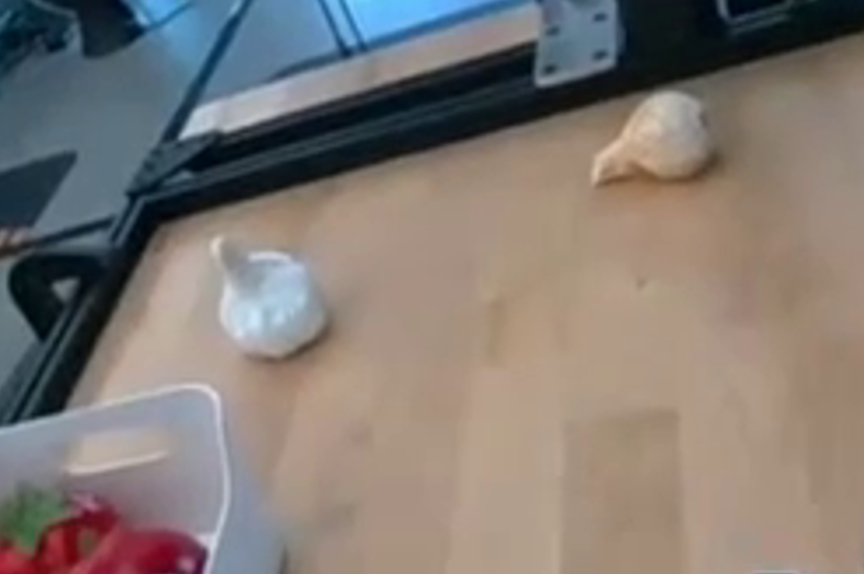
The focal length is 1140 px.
Is a finger opening of 0.1 m too small for the whitish garlic bulb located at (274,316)? Return a boolean.
false
Hey, in this wrist-cam shot, is the white basket located at (180,488) down or up from the whitish garlic bulb?
down
Should the white basket located at (180,488) be moved right or left so that it lands in the horizontal middle of the photo?
right
